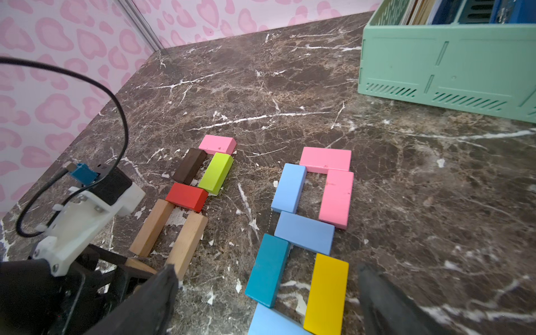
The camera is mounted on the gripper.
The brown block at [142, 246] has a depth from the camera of 261 mm.
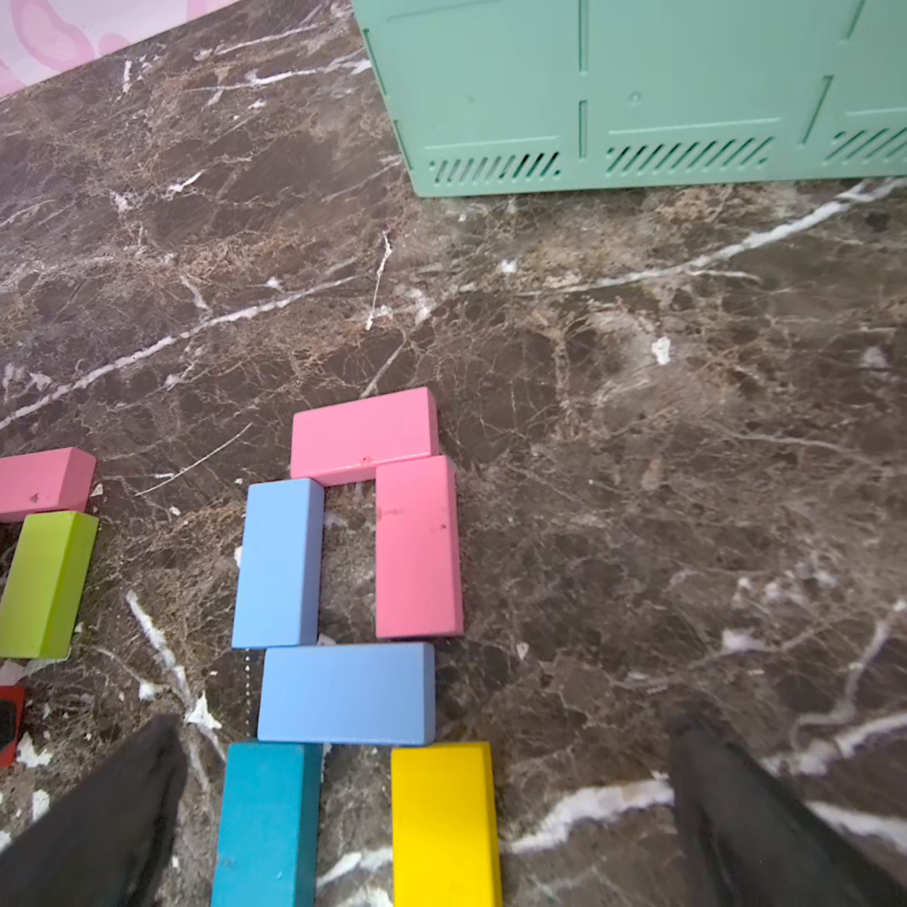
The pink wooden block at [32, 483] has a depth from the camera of 249 mm.
